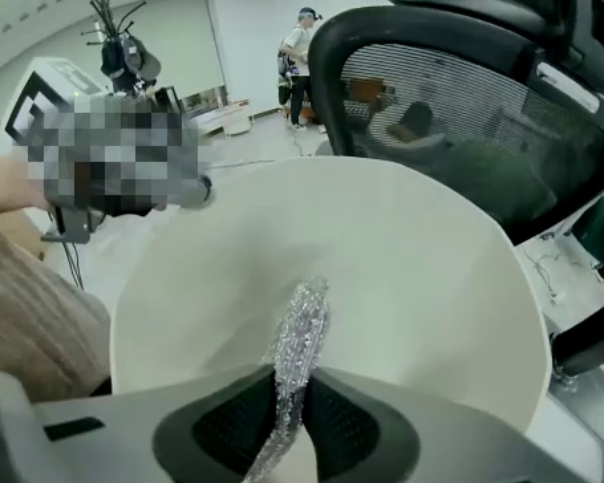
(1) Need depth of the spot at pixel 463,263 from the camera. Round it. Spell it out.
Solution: Six inches
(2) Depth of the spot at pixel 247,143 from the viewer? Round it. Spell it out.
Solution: One hundred eight inches
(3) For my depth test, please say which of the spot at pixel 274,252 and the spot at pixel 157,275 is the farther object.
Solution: The spot at pixel 274,252
